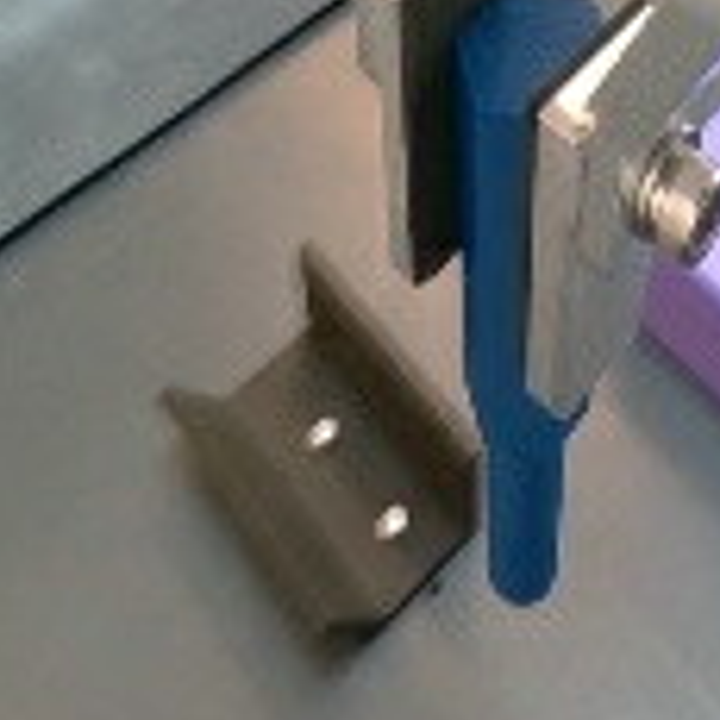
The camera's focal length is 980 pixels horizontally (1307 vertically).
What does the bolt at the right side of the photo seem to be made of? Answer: It seems to be made of shiny metal.
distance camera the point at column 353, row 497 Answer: That's 44.7 cm.
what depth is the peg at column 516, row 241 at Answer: That's 13.5 cm.
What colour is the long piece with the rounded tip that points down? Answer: Blue
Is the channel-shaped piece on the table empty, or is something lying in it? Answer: It is empty, with nothing lying in it.
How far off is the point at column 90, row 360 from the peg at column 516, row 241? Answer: Somewhere around 40.4 cm.
